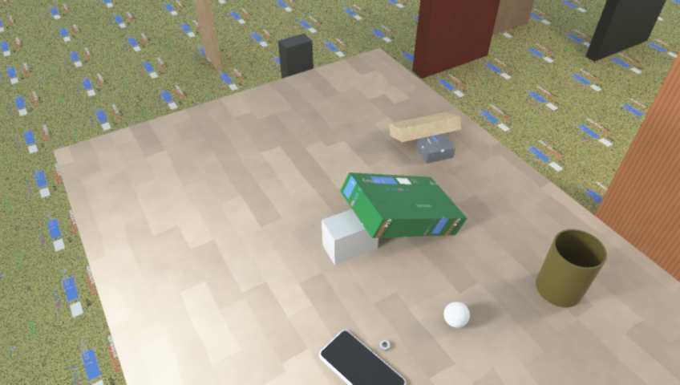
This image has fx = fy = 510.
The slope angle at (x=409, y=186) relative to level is 25 deg.
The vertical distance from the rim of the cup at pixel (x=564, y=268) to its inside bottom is 11.5 cm.
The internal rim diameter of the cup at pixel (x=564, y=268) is 8.2 cm.
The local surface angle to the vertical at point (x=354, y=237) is 1 deg.
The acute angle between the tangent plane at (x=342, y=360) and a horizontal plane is 0 deg.
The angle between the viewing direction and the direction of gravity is 45 deg.
